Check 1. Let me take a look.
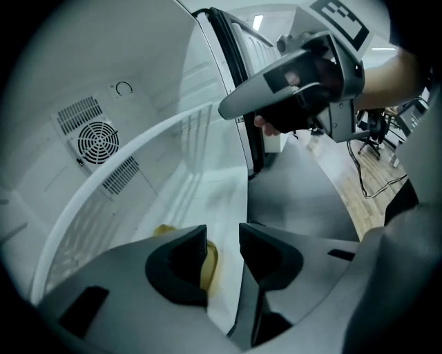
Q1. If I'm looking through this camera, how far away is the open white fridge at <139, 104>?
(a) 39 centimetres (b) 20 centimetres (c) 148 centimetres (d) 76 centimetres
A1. (b)

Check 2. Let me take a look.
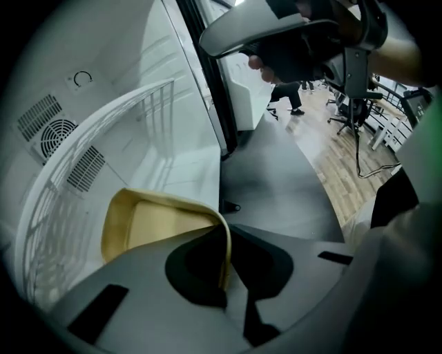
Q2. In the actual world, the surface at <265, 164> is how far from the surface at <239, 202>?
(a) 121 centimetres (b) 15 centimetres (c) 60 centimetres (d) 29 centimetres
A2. (b)

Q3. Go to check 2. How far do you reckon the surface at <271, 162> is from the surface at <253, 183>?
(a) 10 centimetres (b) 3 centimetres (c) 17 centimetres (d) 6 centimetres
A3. (a)

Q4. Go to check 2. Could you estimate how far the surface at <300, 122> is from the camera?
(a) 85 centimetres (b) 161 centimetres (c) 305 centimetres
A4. (b)

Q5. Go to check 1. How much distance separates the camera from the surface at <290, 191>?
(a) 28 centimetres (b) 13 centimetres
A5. (a)

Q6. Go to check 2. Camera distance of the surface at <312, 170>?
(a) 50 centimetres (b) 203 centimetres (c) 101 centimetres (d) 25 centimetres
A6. (d)

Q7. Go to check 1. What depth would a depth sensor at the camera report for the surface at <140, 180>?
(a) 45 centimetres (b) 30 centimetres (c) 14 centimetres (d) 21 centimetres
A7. (d)

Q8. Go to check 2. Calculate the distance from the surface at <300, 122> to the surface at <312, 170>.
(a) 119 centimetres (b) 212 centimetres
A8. (b)

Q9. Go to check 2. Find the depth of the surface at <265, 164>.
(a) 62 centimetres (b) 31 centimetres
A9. (b)

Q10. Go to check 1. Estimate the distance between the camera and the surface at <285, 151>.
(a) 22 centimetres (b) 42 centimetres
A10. (b)

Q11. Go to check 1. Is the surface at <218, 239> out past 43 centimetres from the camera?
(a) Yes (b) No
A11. (b)

